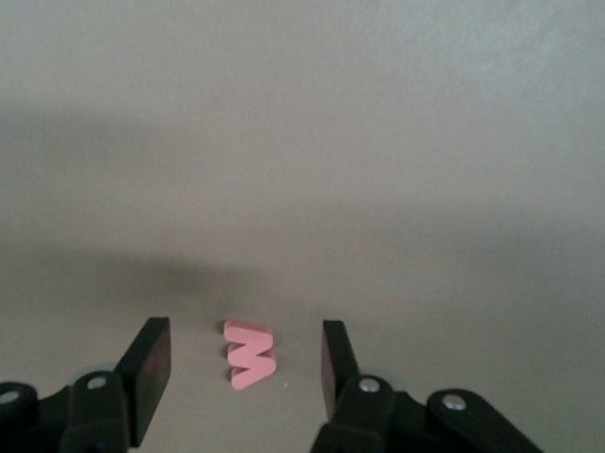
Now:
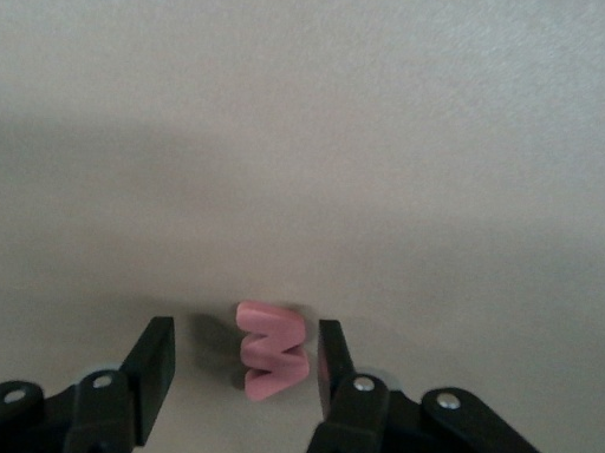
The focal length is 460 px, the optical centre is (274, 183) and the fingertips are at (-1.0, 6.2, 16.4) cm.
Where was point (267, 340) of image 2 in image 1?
[246, 346]
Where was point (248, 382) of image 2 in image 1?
[233, 377]
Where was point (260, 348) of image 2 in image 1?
[241, 352]
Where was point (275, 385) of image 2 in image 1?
[252, 378]
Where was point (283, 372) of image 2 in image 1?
[257, 368]
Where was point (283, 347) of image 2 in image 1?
[257, 351]
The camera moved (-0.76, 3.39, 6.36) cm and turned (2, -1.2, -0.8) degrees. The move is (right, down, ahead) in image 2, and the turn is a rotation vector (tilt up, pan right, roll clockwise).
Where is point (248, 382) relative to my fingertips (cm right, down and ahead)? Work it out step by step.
Same point in image 1: (233, 377)
Lens distortion: small, but there's too little parallax to triangulate reliably
Estimated depth ≈ 16.0 cm
Right of the camera = (x − centre x) × depth ÷ focal length = (248 − 274) × 16.0 ÷ 460 = -0.9 cm
Down from the camera = (y − centre y) × depth ÷ focal length = (382 − 183) × 16.0 ÷ 460 = 6.9 cm
Offset = (right, down, depth) − fingertips = (-0.9, 6.9, 16.0) − (-1.0, 6.2, 16.4) = (0.1, 0.7, -0.4) cm
Would the fingertips close on that exact spot? yes
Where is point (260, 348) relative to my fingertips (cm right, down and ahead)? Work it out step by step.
Same point in image 1: (241, 352)
Lens distortion: small
With the camera's turn undone = (241, 352) rotated by (-2, 1.2, 0.8) degrees = (248, 370)
Shift in y = 370 − 348 = 22 px
Pixels from centre = 370 − 183 = 187 px
Depth = (focal length × move down − pixels from centre × move ahead) ÷ shift = (460 × 3.39 − 187 × 6.36) ÷ 22 = (1559.4 − 1189.32) ÷ 22 = 370.08 ÷ 22 = 16.8 cm
Right of the camera = (x − centre x) × depth ÷ focal length = (260 − 274) × 16.8 ÷ 460 = -0.5 cm
Down from the camera = (y − centre y) × depth ÷ focal length = (348 − 183) × 16.8 ÷ 460 = 6.0 cm
Offset = (right, down, depth) − fingertips = (-0.5, 6.0, 16.8) − (-1.0, 6.2, 16.4) = (0.5, -0.2, 0.4) cm
Would the fingertips close on that exact spot? yes
